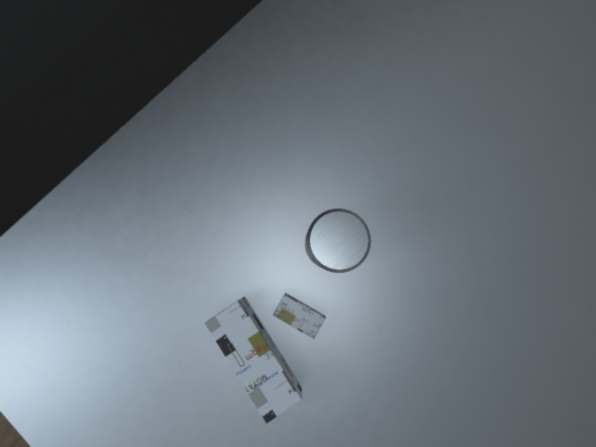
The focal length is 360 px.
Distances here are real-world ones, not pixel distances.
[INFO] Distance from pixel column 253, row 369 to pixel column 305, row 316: 3.7 inches
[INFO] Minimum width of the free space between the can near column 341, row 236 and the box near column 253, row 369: 4.2 inches
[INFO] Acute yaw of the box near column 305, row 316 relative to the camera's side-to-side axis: 30°
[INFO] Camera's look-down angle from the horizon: 85°
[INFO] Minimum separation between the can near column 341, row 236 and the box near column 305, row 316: 2.2 inches
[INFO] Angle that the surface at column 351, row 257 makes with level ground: 0°
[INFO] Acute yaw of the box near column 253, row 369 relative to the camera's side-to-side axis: 57°
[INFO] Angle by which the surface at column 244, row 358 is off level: 0°
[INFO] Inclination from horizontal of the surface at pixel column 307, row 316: 0°
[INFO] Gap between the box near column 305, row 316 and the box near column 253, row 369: 0.8 inches
